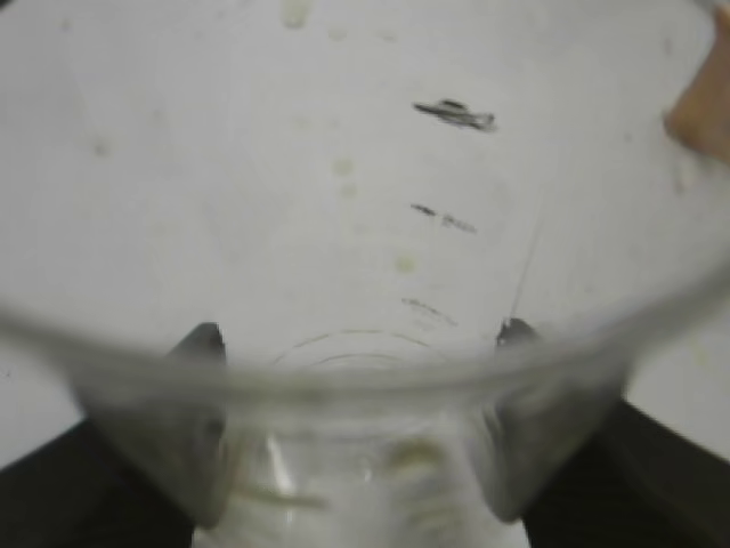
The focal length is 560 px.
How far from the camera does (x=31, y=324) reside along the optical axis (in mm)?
147

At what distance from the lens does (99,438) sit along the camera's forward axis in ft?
0.254

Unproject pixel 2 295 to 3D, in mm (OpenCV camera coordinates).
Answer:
(-101, 12, 156)

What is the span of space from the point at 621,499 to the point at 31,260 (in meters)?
0.163

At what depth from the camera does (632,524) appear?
6.3 centimetres

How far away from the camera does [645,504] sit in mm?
62

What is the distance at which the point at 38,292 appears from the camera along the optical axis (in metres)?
0.156

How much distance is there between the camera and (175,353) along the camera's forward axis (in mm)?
143

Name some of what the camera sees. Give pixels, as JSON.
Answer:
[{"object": "cup", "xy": [366, 228]}]

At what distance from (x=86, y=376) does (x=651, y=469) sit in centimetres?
12.1

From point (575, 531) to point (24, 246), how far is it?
0.163 m

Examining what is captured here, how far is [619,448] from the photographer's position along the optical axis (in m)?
0.075

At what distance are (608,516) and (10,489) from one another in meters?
0.071

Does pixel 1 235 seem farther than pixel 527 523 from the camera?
Yes

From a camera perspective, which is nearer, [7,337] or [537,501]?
[537,501]

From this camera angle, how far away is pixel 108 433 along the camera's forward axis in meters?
0.081

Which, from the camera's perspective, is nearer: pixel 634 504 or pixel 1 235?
pixel 634 504

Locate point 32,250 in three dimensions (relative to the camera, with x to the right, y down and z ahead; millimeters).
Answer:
(-99, -1, 166)
